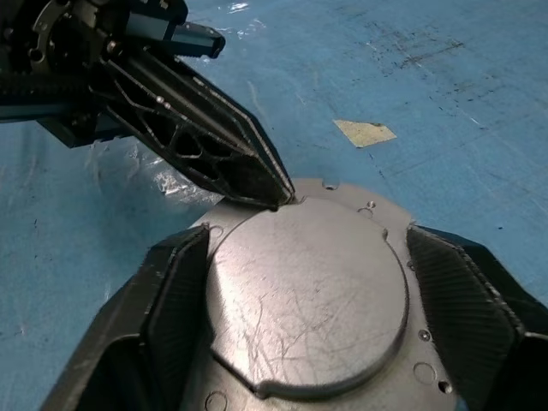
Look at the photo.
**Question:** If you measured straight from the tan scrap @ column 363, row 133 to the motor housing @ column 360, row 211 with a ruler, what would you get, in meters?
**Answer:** 0.094 meters

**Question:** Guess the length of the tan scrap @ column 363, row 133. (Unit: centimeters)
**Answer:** 2.9 centimeters

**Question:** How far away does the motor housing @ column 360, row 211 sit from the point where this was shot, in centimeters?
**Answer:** 11.1 centimeters

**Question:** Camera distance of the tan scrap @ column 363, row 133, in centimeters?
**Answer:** 19.1 centimeters

